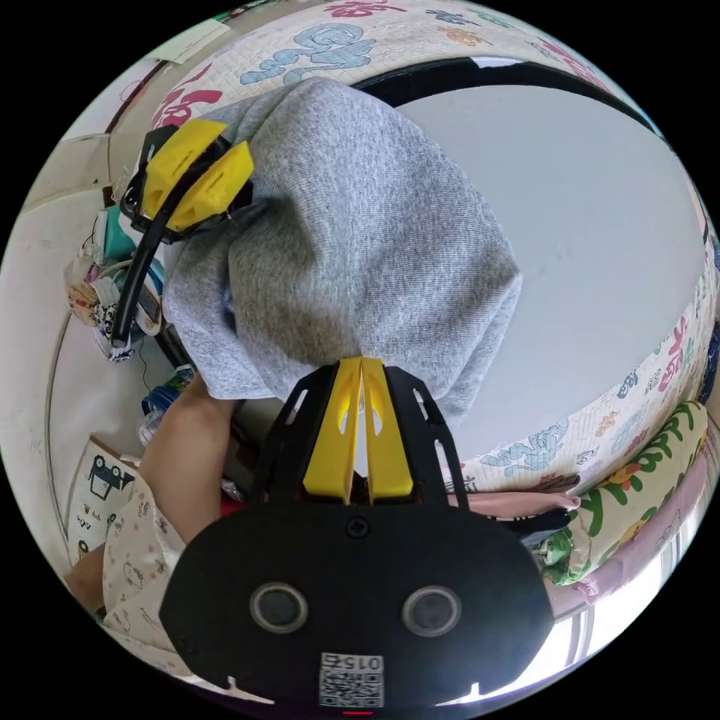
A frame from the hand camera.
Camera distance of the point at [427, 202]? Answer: 4.4 in.
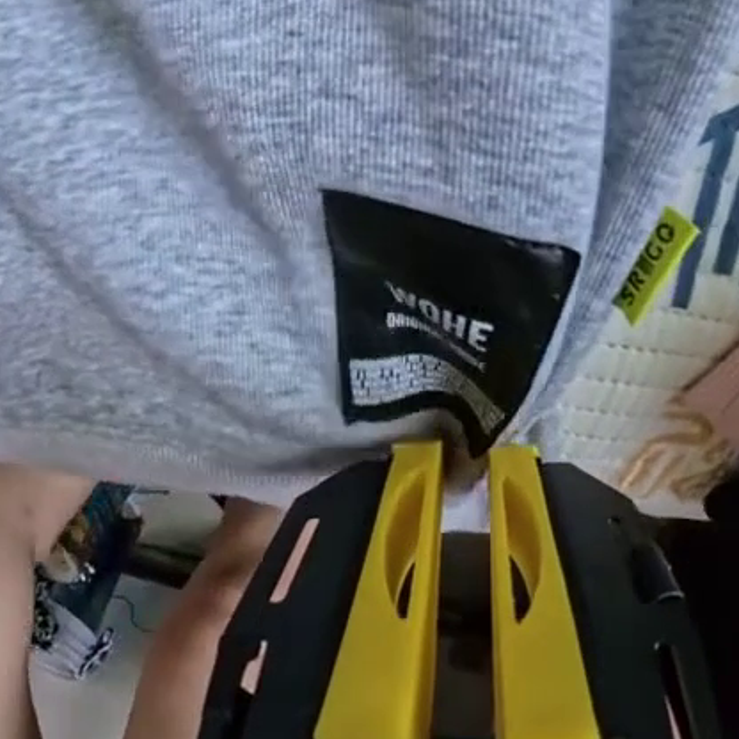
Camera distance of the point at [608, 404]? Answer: 6.6 in.
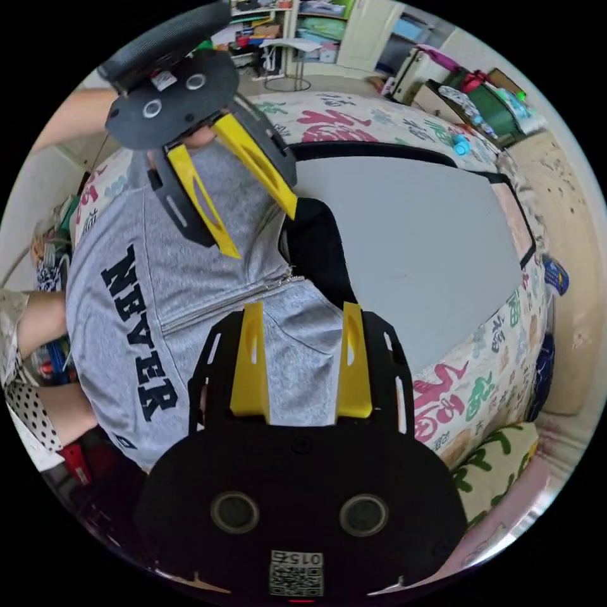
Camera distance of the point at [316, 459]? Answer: 1.6 in.
